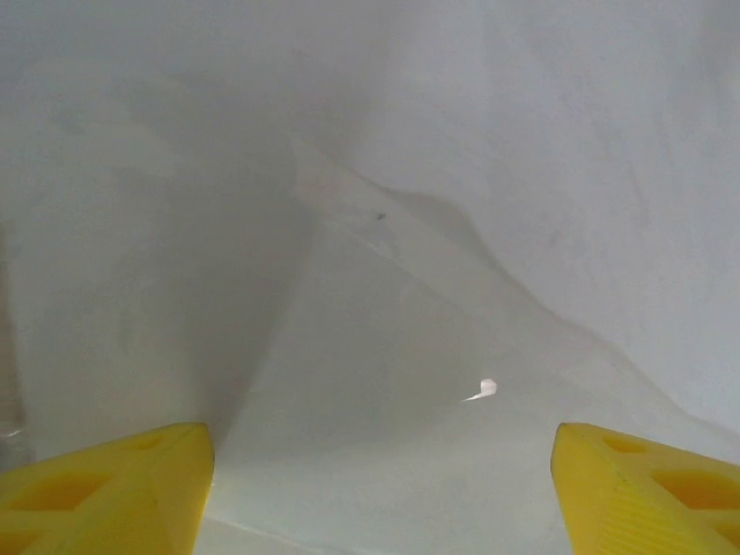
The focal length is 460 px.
From the lens, pixel 363,465 is about 11cm away.
From the viewpoint of this photo, pixel 153,58 is 8cm away.
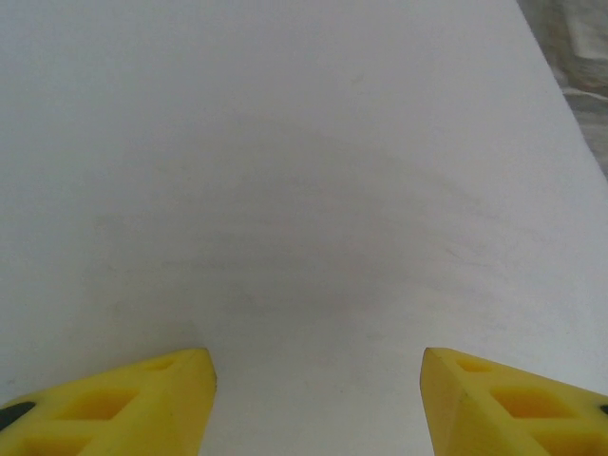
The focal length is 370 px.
From the lens, pixel 135,311 is about 8cm away.
From the viewpoint of this photo, pixel 30,126 is 8cm away.
